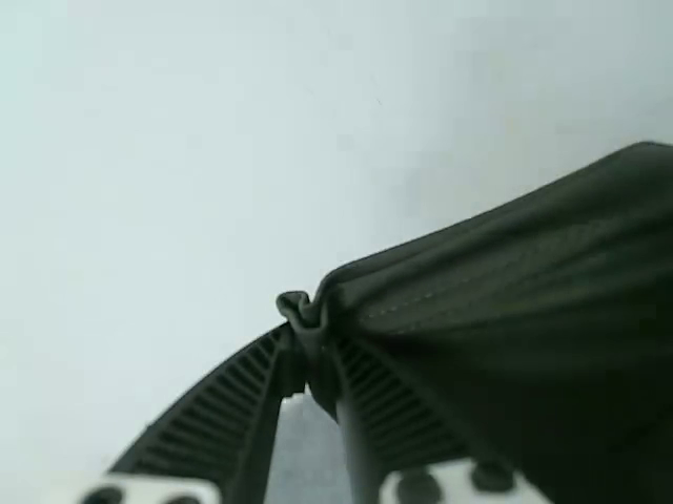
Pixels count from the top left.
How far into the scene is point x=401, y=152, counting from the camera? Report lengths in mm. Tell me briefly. Somewhere near 300 mm.
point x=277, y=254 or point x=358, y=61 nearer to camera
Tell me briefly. Looks like point x=358, y=61.
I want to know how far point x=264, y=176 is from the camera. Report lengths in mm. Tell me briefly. Depth: 303 mm.
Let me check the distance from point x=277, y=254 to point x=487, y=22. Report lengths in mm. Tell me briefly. Roughly 192 mm.
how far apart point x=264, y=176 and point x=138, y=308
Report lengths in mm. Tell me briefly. ~135 mm
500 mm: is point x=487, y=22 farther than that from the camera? Nope
